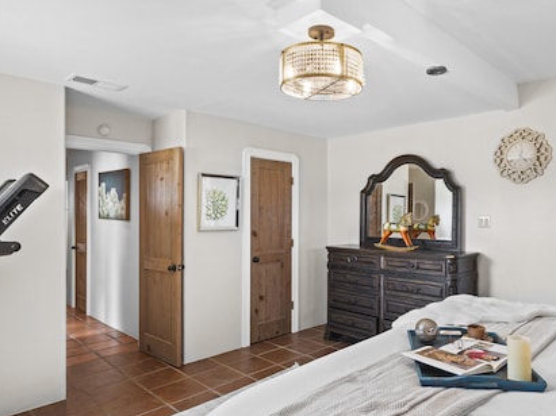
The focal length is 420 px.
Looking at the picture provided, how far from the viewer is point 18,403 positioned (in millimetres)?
3195

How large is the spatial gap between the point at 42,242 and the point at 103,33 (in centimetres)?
163

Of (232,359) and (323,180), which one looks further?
(323,180)

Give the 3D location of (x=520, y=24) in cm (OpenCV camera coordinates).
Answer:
(137, -104, 224)

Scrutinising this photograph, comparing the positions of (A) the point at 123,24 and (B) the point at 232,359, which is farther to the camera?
(B) the point at 232,359

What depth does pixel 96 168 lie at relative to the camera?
5747mm

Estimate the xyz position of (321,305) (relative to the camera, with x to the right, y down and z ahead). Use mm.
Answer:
(554, 1214, 5210)

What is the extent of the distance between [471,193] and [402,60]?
1779 millimetres

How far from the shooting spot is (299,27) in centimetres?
217

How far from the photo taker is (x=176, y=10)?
84.0 inches

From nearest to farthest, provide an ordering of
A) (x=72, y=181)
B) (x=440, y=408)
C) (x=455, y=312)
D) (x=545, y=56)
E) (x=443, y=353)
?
(x=440, y=408) → (x=443, y=353) → (x=455, y=312) → (x=545, y=56) → (x=72, y=181)

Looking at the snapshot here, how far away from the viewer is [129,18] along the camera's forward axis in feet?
7.37

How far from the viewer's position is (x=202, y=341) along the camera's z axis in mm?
4146

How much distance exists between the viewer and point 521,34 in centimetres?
236

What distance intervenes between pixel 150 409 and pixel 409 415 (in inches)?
97.0

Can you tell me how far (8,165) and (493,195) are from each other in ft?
12.4

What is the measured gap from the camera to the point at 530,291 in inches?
130

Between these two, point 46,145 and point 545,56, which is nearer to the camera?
point 545,56

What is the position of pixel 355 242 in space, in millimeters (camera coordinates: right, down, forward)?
(923, 408, 4913)

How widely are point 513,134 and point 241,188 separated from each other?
8.59 ft

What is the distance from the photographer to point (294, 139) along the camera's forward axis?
4934mm

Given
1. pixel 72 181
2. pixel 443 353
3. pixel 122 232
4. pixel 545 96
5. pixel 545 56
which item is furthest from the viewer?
pixel 72 181

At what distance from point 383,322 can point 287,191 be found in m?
1.81
